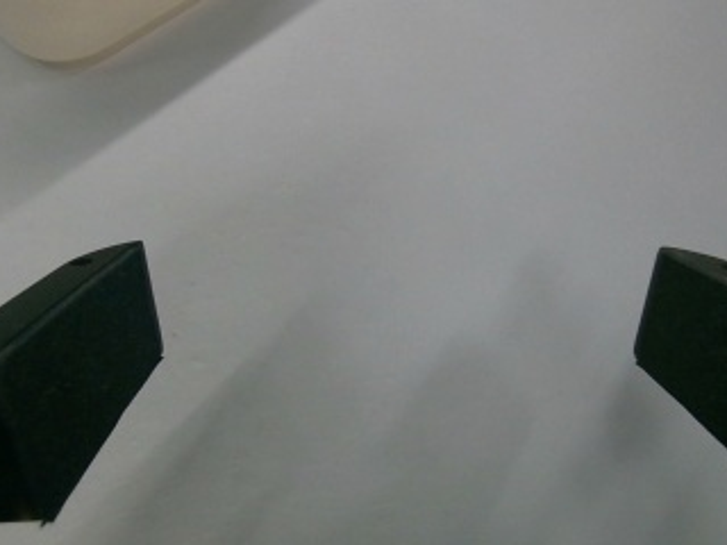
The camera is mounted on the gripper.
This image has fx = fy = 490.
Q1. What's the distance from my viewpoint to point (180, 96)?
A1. around 171mm

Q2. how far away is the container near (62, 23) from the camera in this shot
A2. around 161mm

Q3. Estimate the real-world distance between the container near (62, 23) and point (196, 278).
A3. around 102mm

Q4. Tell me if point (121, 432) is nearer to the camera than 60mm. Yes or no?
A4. no

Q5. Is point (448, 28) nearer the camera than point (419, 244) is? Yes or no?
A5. no

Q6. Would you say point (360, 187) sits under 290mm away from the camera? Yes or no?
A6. yes

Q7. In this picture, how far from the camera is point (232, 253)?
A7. around 140mm

